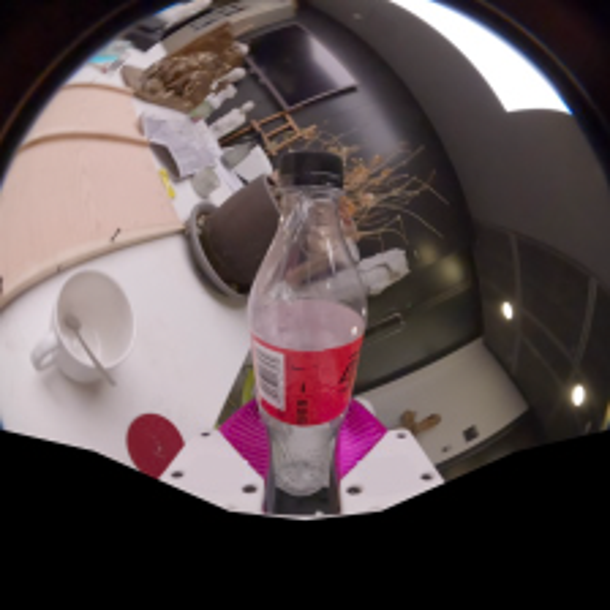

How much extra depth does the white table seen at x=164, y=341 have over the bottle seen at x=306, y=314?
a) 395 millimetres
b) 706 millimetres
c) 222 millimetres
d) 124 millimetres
c)

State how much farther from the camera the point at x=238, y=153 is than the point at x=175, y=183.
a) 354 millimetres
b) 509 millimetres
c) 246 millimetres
a)

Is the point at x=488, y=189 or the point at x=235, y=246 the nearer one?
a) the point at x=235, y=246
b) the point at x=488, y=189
a)

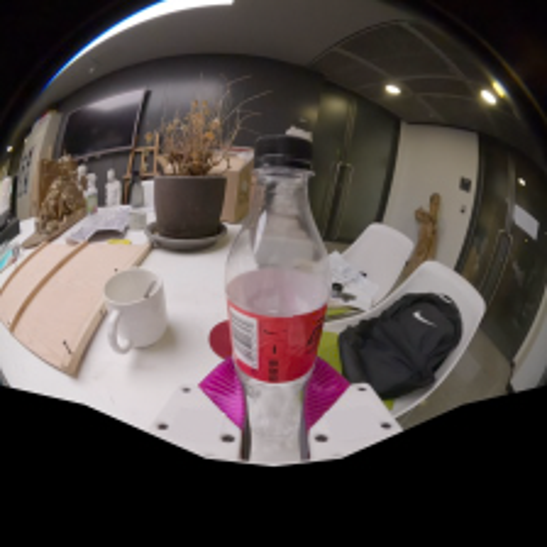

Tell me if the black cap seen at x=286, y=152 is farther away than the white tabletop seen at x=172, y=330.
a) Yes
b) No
b)

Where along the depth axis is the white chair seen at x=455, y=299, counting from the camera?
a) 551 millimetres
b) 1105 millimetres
a)

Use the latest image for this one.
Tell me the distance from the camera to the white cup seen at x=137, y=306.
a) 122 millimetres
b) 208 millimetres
b)

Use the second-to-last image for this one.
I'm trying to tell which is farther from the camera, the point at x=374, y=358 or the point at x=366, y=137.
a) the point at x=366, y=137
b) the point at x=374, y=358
b)

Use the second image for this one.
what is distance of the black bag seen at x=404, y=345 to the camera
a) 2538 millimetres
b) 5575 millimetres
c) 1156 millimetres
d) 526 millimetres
d)

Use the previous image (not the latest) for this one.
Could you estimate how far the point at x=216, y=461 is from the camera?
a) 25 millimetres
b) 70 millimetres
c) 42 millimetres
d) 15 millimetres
b)

